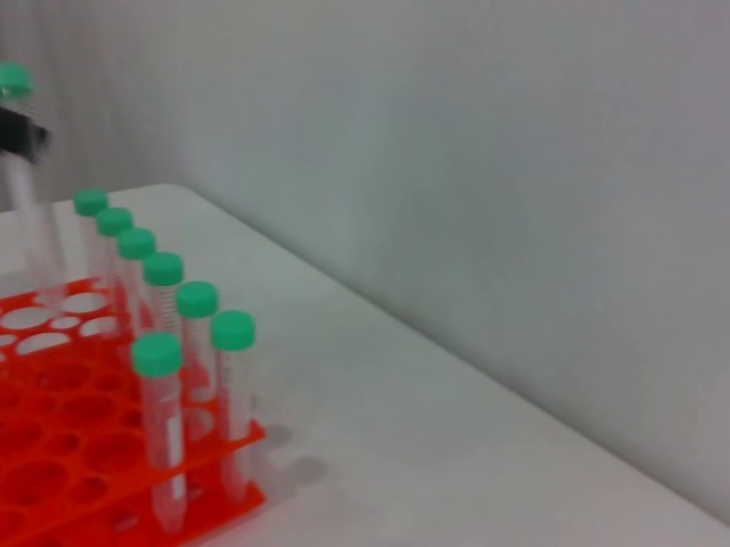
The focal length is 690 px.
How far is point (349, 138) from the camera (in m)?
0.583
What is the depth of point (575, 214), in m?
0.440
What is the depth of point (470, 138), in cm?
48.5
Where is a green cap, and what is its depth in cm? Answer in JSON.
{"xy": [155, 352], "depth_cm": 31.1}
